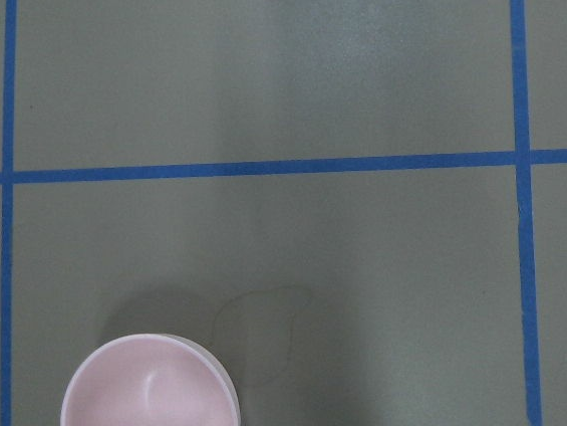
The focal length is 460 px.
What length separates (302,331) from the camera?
1.121 feet

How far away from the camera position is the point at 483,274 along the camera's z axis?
0.324m

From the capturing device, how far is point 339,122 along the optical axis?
344mm

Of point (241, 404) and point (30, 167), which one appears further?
point (30, 167)

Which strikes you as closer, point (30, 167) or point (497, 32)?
point (497, 32)

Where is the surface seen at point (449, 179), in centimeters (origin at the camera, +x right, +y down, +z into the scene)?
(11.9, -2.4, 33.0)

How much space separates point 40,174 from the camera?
14.93 inches

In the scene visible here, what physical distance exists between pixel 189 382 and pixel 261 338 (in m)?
0.065

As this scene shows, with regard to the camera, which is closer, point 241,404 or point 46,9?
point 241,404

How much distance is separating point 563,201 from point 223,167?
246 mm

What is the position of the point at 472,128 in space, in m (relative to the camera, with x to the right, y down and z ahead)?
(0.135, -0.061, 0.329)

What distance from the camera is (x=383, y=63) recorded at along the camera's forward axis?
0.340 meters

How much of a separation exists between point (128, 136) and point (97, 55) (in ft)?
0.234

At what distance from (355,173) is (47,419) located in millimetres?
311

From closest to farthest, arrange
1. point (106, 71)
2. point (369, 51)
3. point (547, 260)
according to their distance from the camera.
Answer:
point (547, 260) < point (369, 51) < point (106, 71)

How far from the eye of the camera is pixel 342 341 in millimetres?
337

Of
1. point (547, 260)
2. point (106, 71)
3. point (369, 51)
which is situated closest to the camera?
point (547, 260)

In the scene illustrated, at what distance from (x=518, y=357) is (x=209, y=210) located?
9.69 inches

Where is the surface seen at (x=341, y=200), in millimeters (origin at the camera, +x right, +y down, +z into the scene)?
(43, -9, 341)

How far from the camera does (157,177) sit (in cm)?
36.4

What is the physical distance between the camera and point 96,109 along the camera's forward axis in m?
0.374

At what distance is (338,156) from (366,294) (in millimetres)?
104

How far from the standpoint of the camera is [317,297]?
34.1cm
